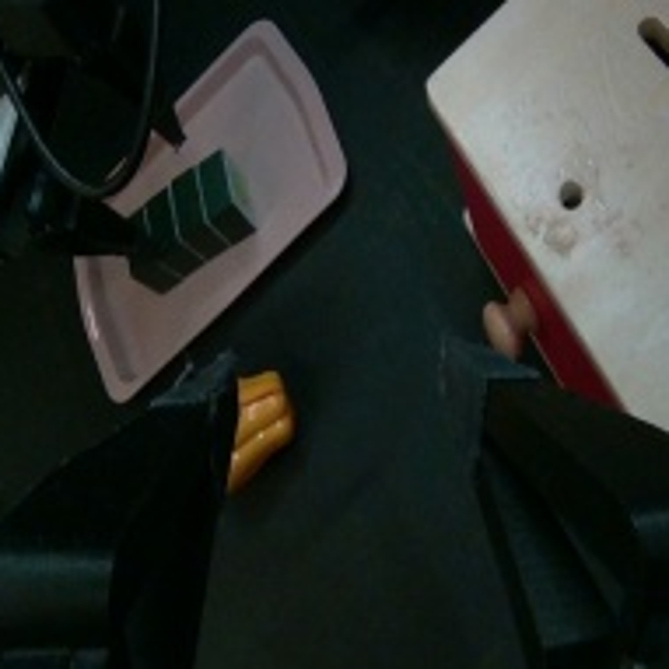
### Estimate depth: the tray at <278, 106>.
17.2 inches

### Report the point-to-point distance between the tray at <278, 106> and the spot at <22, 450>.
12.5 inches

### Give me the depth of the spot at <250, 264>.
16.2 inches

